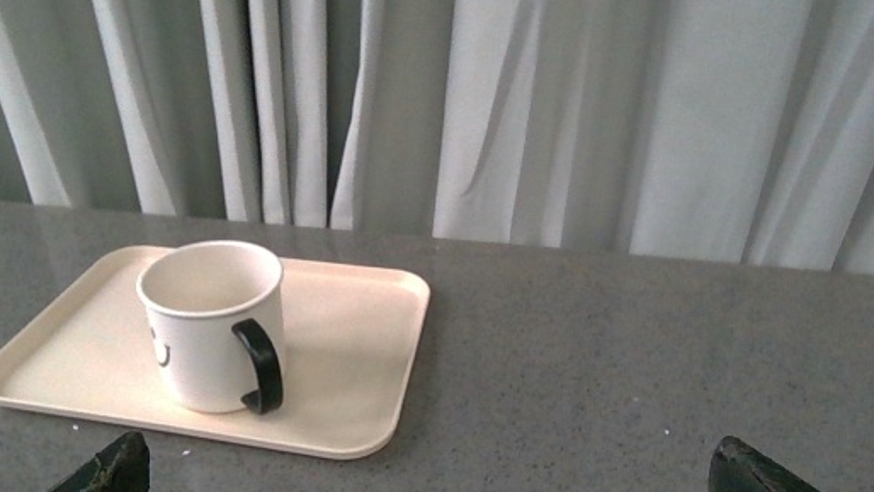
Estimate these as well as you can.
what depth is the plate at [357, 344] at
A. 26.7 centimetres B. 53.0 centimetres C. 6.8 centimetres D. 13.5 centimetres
B. 53.0 centimetres
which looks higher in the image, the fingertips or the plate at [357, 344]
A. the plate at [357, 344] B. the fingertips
A. the plate at [357, 344]
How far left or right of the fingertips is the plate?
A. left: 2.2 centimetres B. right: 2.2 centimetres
A. left: 2.2 centimetres
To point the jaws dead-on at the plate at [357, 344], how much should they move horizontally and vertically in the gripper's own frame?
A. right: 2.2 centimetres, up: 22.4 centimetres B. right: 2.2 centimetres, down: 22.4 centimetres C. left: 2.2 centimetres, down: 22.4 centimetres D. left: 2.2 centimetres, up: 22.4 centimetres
C. left: 2.2 centimetres, down: 22.4 centimetres
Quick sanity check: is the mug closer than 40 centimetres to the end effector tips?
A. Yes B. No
A. Yes
